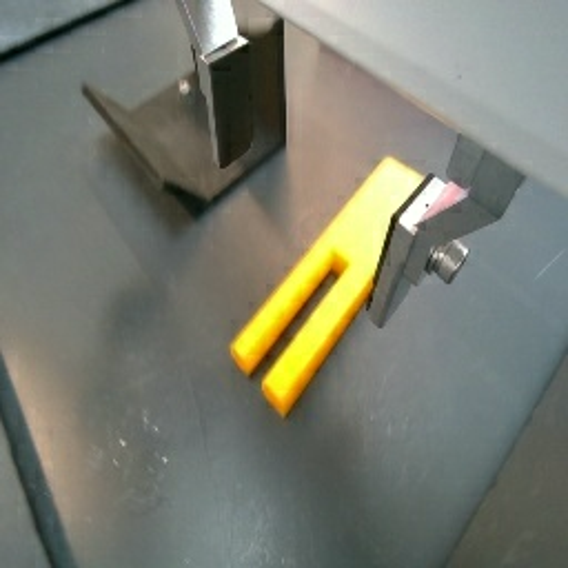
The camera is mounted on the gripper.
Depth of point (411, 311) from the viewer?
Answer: It's 20.4cm away.
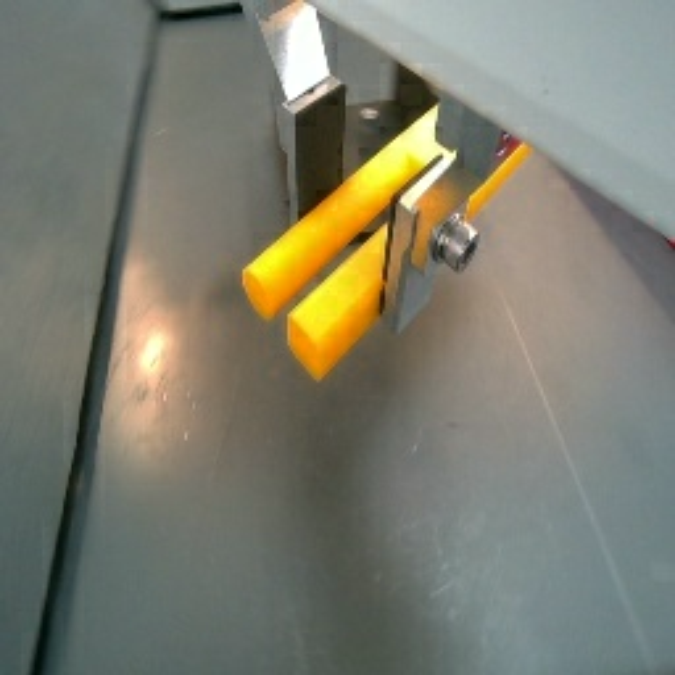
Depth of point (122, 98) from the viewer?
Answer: It's 34.7cm away.
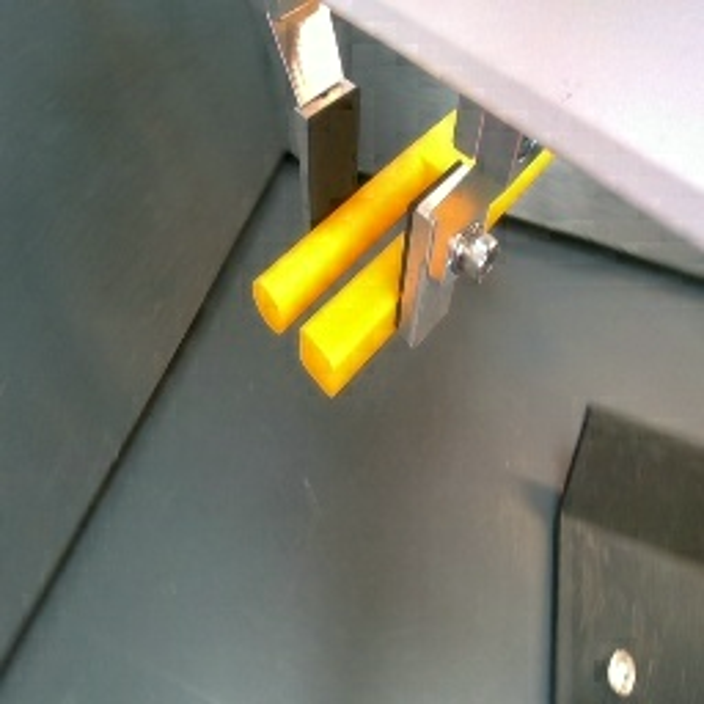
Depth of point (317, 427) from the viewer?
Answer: It's 22.5cm away.
